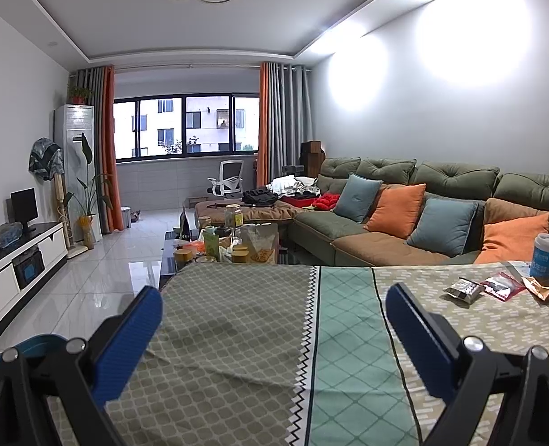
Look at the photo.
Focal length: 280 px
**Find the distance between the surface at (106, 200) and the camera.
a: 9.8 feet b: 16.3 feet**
a

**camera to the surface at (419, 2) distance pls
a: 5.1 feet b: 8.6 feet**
a

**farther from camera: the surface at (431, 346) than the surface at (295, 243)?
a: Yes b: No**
b

